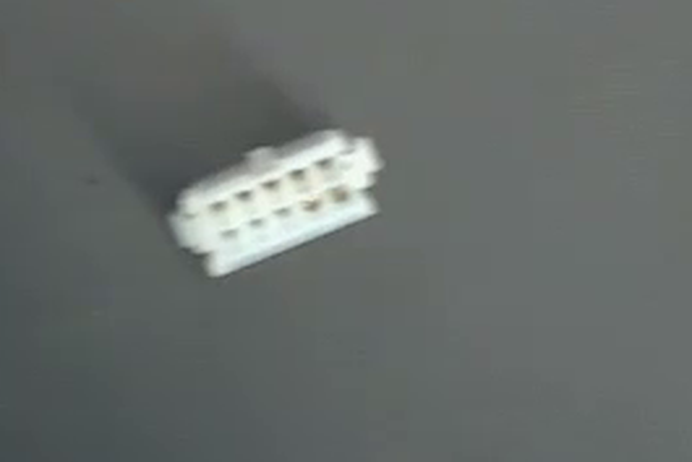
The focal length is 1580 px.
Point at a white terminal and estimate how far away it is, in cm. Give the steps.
Location: (296, 191)
Edges: (178, 238), (376, 157)
Size in the image = sqrt((376 - 178)^2 + (238 - 157)^2) = 214 px
Physical size ≈ 3.2 cm
Depth = focal length * physical size / size in the image = 1580 * 3.2 / 214 = 23.6 cm
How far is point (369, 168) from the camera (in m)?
0.237
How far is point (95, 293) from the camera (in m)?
0.248
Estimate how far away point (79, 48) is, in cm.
24.1
